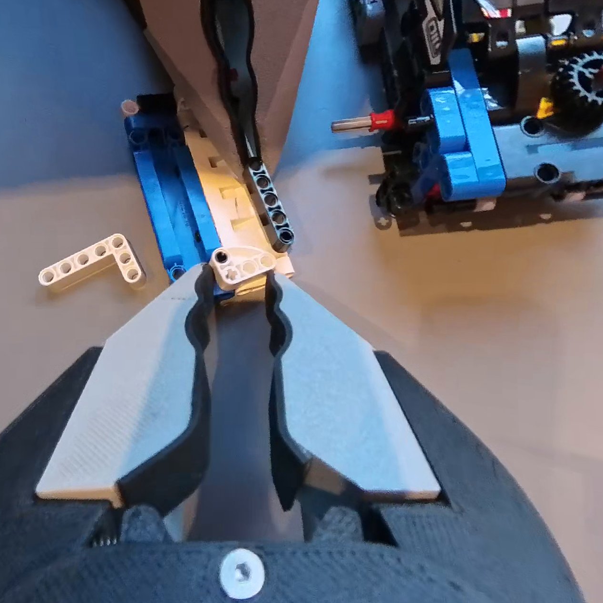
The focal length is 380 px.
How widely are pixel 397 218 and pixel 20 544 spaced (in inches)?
6.49

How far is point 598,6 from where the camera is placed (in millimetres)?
132

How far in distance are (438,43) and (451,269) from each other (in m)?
0.081

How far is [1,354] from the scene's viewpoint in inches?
5.53

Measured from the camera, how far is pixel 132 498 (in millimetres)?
59

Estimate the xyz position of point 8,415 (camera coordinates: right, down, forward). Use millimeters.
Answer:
(-118, 46, 135)

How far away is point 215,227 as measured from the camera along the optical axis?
6.13 inches

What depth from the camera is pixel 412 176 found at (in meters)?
0.148

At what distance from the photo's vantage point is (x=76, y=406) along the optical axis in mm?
71

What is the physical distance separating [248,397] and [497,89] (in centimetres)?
13.5

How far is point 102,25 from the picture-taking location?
7.31 inches

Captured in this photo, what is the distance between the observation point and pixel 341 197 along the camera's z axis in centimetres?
17.5

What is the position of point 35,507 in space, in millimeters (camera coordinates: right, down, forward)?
(-43, 33, 54)

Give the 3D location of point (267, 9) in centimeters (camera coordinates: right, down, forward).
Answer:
(-1.3, -9.5, 12.7)

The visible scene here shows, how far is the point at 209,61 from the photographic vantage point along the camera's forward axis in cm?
13.5
